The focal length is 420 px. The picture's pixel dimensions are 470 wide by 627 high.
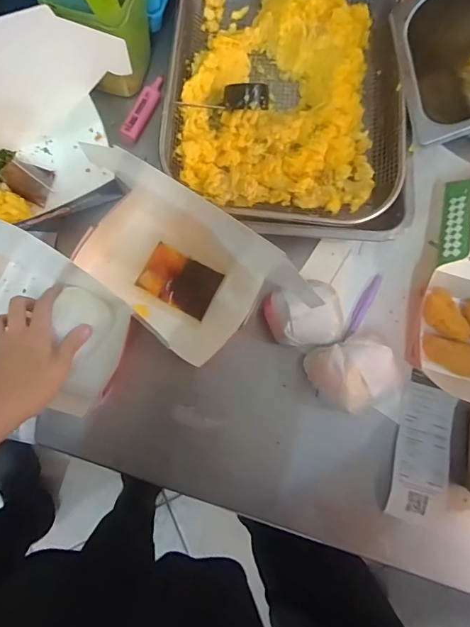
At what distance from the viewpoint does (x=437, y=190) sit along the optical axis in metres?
0.537

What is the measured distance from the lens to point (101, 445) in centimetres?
46.4

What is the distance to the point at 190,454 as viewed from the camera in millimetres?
490

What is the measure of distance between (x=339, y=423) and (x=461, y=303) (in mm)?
201

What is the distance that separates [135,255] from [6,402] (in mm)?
213

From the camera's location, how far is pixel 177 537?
124.3 cm

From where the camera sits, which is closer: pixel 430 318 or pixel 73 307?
pixel 73 307

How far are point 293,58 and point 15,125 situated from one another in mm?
367

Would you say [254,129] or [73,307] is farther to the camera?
[254,129]

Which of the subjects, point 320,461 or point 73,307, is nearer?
point 73,307

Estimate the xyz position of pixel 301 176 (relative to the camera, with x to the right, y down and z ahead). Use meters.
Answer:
(0.077, -0.166, 0.496)

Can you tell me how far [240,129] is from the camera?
49.6 centimetres

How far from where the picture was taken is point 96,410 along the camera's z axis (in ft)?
1.516

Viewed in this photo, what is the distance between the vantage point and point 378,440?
0.508 metres

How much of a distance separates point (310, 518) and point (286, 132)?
0.428m

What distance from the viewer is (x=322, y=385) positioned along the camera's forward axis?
1.546 ft

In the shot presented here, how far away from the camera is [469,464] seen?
0.509 m

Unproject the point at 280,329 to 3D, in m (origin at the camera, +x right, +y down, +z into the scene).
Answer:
(0.046, 0.013, 0.475)

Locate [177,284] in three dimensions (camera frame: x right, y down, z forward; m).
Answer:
(-0.071, -0.038, 0.497)

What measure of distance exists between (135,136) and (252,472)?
0.421m

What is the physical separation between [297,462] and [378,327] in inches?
6.98
